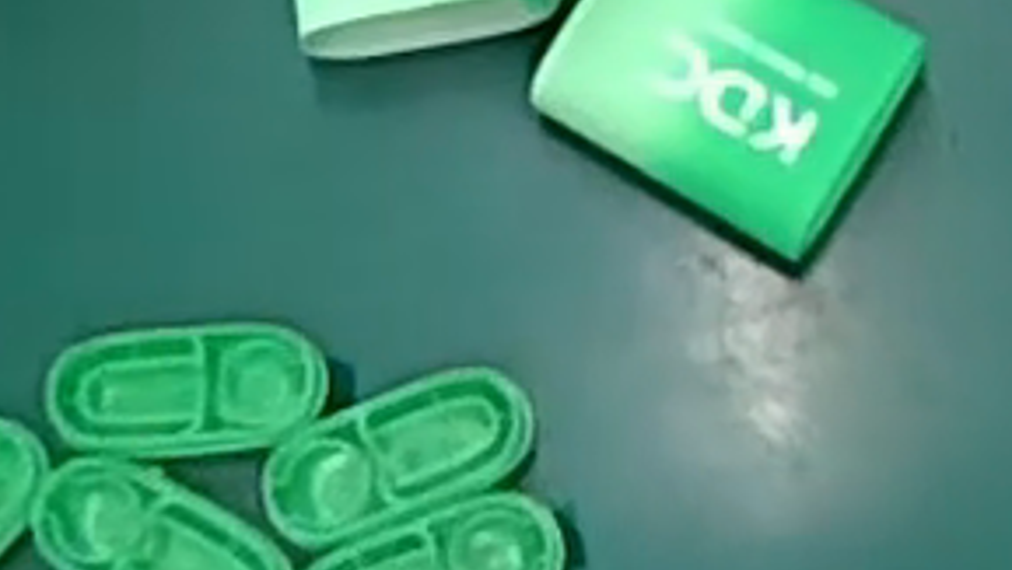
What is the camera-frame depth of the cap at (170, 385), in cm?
29.5
